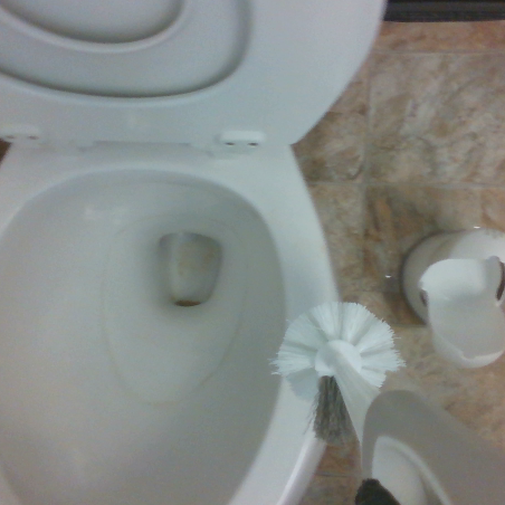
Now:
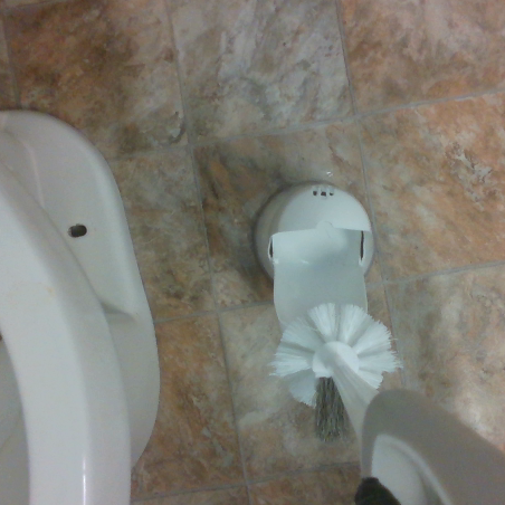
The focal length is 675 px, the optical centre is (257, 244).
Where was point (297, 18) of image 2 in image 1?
[475, 98]
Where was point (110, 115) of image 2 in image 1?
[304, 147]
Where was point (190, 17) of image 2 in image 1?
[385, 81]
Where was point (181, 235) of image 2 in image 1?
[343, 254]
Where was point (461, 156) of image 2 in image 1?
out of view
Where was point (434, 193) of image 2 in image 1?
out of view
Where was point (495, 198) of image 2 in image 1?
out of view
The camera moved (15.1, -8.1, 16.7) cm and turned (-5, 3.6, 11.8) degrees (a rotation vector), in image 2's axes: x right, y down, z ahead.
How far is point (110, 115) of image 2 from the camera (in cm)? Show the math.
Match in image 1: (304, 147)
Lens distortion: small
With the camera's turn undone = (304, 147) rotated by (5, -3.6, -11.8) degrees = (235, 83)
Disparity in x = 235 - 110 = 125 px
Pixels from centre = 235 - 257 = -22 px
Depth = (focal length · move right - pixels from centre · move ahead) / disparity = (675 · 15.1 - (-22) · 16.7) / 125 = (10192.5 - (-367.4)) / 125 = 10559.9 / 125 = 84.5 cm
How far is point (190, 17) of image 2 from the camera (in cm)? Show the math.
Match in image 1: (385, 81)
Lens distortion: small
With the camera's turn undone = (385, 81) rotated by (5, -3.6, -11.8) degrees = (302, 0)
Disparity in x = 302 - 190 = 112 px
Pixels from centre = 302 - 257 = 45 px
Depth = (focal length · move right - pixels from centre · move ahead) / disparity = (675 · 15.1 - 45 · 16.7) / 112 = (10192.5 - 751.5) / 112 = 9441 / 112 = 84.3 cm
